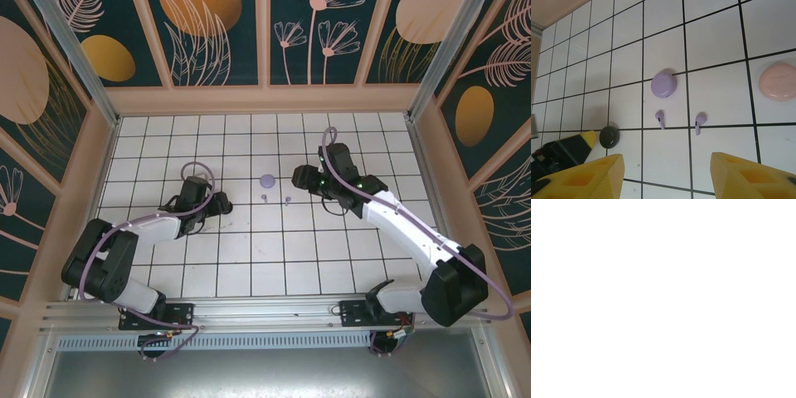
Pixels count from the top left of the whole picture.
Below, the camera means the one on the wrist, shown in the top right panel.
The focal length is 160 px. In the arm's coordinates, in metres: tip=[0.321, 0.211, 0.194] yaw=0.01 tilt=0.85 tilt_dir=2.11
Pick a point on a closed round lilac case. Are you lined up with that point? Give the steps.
Closed round lilac case: pixel (663, 85)
Spot straight below the gripper: (727, 148)
Error right in the image ≈ -0.095 m
Error up in the image ≈ 0.111 m
Image right, in the arm's axes = (cos(yaw), sin(yaw)) = (cos(0.01), sin(0.01)) = (1.000, 0.010)
Image up, in the arm's axes = (-sin(yaw), cos(yaw)) = (-0.010, 1.000)
Move = error right × image right + error up × image up = -0.095 × (1.000, 0.010) + 0.111 × (-0.010, 1.000) = (-0.096, 0.110) m
New position = tip + move = (0.321, 0.211) + (-0.096, 0.110) = (0.225, 0.321) m
Distance to move = √((-0.096)² + 0.110²) = 0.146 m
Lined up (within 0.02 m)? 0.146 ≥ 0.02, so no
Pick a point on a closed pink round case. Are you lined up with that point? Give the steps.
Closed pink round case: pixel (778, 81)
Spot straight below the gripper: (727, 148)
Error right in the image ≈ 0.075 m
Error up in the image ≈ 0.084 m
Image right, in the arm's axes = (cos(yaw), sin(yaw)) = (cos(0.01), sin(0.01)) = (1.000, 0.010)
Image up, in the arm's axes = (-sin(yaw), cos(yaw)) = (-0.010, 1.000)
Move = error right × image right + error up × image up = 0.075 × (1.000, 0.010) + 0.084 × (-0.010, 1.000) = (0.074, 0.085) m
New position = tip + move = (0.321, 0.211) + (0.074, 0.085) = (0.395, 0.296) m
Distance to move = √(0.074² + 0.085²) = 0.113 m
Lined up (within 0.02 m)? 0.113 ≥ 0.02, so no
